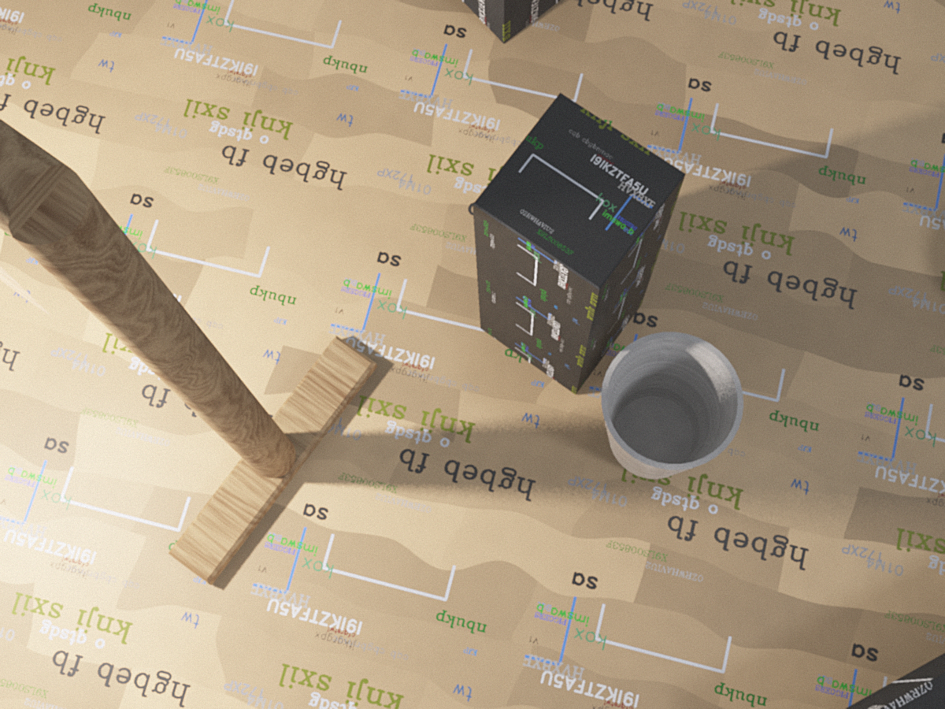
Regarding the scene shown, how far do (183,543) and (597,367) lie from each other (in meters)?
0.263

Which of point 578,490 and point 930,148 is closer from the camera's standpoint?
point 578,490

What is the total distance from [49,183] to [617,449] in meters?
0.393

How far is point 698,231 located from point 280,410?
277mm

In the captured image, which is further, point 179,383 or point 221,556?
point 221,556

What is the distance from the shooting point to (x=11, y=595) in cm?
74.0

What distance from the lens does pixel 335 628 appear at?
28.75 inches

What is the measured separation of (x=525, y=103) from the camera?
32.10 inches

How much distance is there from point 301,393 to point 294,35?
24.4 centimetres

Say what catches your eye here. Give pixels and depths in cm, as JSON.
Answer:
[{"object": "cup", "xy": [670, 404], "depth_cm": 75.6}]

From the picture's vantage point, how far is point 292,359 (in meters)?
0.774

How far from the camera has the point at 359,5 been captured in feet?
2.747

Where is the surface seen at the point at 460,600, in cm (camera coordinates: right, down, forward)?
(-0.7, 14.1, 73.3)

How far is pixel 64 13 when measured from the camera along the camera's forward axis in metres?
0.841

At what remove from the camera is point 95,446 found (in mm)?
762

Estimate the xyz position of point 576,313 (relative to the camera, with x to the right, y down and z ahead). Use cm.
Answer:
(5.1, -2.0, 62.3)

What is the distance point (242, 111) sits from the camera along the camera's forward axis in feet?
2.686
